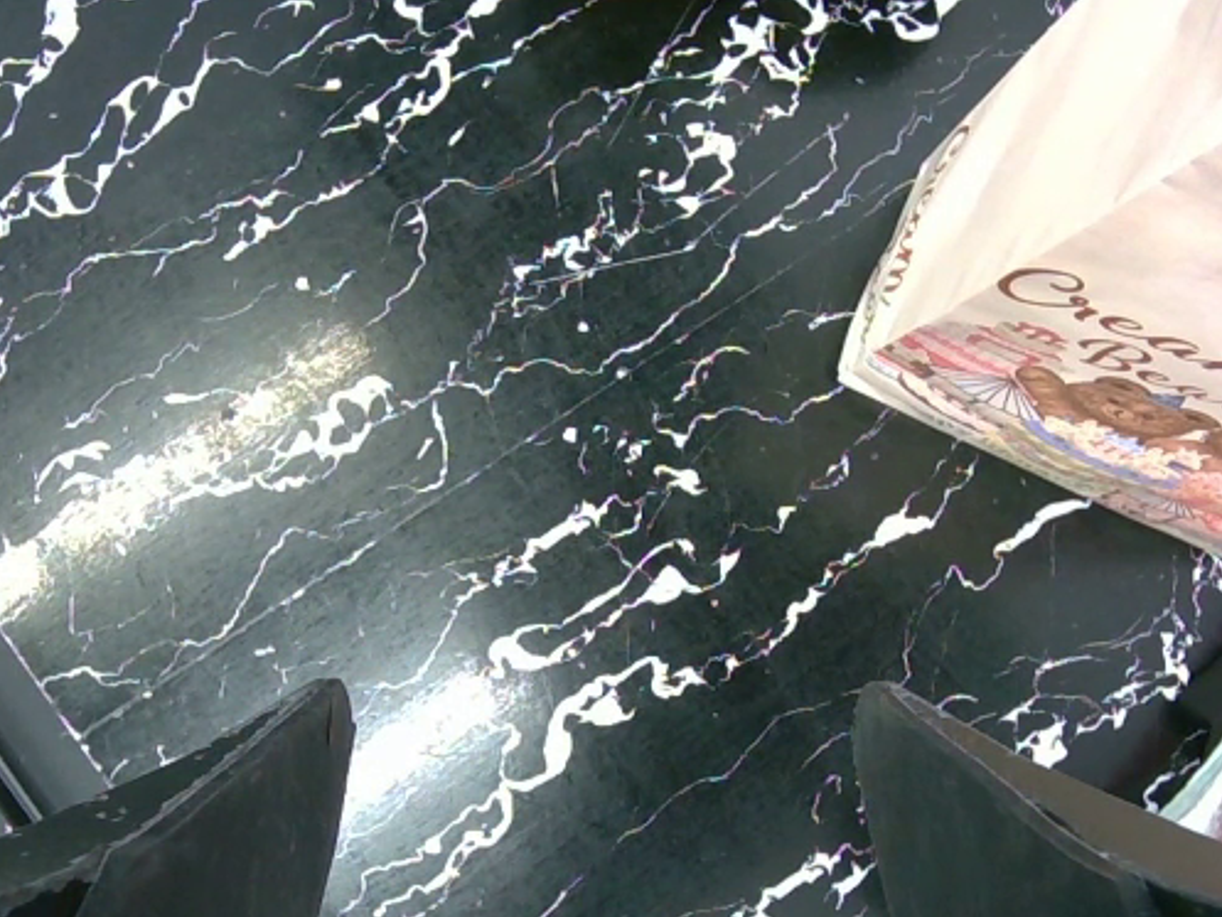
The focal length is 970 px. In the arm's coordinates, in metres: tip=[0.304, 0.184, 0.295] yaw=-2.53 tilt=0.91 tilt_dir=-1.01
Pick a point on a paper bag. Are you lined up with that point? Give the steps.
Paper bag: at (1193, 251)
Spot straight below the gripper: (569, 647)
Error right in the picture ≈ 0.136 m
Error up in the picture ≈ 0.095 m
Picture right, in the arm's axes = (cos(yaw), sin(yaw)) = (cos(-2.53), sin(-2.53)) = (-0.819, -0.574)
Picture up, in the arm's axes = (-sin(yaw), cos(yaw)) = (0.574, -0.819)
Move = error right × picture right + error up × picture up = 0.136 × (-0.819, -0.574) + 0.095 × (0.574, -0.819) = (-0.057, -0.156) m
Goal = tip + move = (0.304, 0.184) + (-0.057, -0.156) = (0.247, 0.028) m
Length of the move = √((-0.057)² + (-0.156)²) = 0.166 m
Lined up (within 0.02 m)? 0.166 ≥ 0.02, so no
